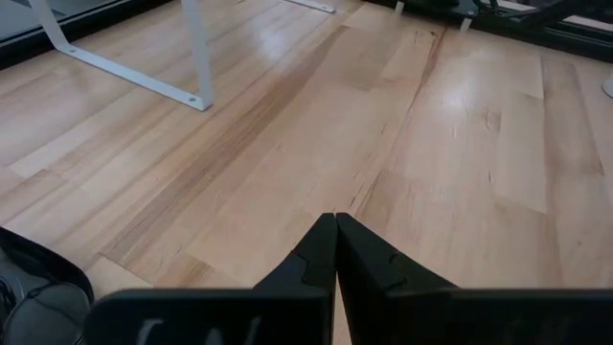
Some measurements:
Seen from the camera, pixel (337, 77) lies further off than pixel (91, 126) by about 9.0 cm.
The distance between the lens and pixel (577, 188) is 26.9 cm.
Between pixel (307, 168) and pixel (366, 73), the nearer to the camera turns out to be pixel (307, 168).
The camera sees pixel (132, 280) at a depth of 18.5 cm.
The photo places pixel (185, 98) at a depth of 30.6 cm.
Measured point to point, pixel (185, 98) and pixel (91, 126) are 8.5 cm apart.
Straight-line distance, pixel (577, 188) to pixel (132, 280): 35.5 cm.
